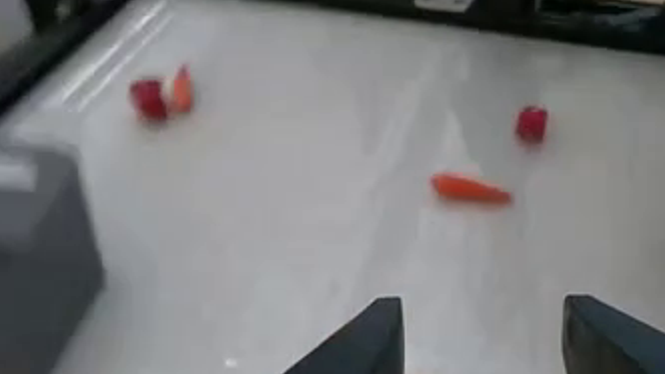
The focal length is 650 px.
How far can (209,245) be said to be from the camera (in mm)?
427

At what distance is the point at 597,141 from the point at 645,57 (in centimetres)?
14.5

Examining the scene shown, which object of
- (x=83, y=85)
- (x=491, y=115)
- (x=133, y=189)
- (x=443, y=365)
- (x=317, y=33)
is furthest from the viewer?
(x=317, y=33)

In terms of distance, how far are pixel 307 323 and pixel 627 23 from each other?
1.379ft

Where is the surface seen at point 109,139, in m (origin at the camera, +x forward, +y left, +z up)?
(0.515, 0.165, 0.035)

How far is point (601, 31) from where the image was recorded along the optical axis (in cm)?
57.9

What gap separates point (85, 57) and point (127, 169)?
0.165 meters

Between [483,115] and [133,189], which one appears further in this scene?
[483,115]

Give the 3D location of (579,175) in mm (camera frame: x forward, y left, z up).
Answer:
(455, -180, 9)

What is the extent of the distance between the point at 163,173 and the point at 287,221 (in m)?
0.105

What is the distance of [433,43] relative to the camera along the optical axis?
0.599 metres

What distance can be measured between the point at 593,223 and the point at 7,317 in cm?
34.2

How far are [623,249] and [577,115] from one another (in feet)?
0.485

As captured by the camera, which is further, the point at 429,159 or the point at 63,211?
the point at 429,159

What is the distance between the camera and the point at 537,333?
358mm

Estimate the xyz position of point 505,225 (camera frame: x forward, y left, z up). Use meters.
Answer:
(0.422, -0.116, -0.025)

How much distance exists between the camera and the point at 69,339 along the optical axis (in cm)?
37.4

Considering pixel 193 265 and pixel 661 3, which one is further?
pixel 661 3

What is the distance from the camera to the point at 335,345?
8.7 centimetres

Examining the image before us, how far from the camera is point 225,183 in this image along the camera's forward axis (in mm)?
469

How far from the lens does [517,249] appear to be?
0.406 metres

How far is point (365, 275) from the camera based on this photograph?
39.9cm

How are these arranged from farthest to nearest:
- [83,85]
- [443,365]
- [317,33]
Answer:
1. [317,33]
2. [83,85]
3. [443,365]
